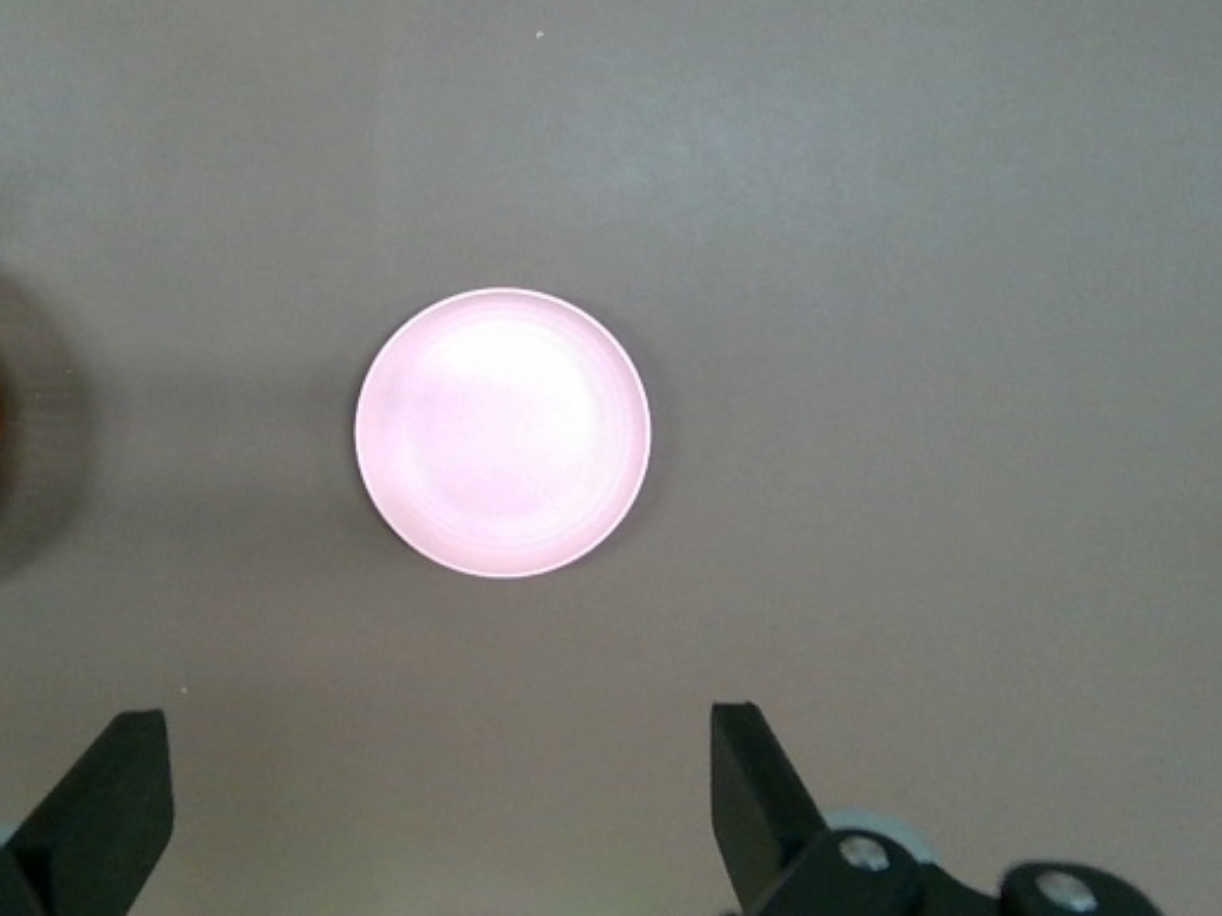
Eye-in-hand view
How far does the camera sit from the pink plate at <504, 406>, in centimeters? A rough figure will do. Around 63 centimeters.
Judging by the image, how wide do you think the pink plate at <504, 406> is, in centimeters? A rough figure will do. Around 20 centimeters.
